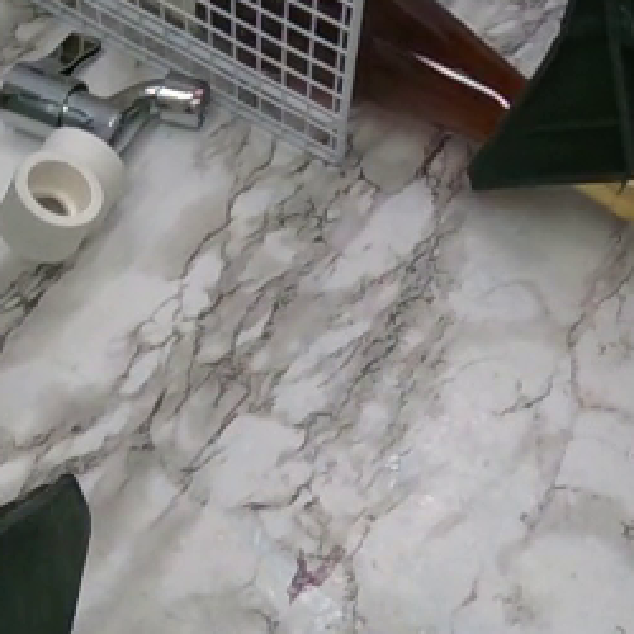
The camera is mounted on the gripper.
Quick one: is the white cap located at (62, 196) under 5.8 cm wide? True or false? True
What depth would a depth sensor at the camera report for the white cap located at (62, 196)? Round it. 39 cm
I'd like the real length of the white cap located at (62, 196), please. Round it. 6 cm
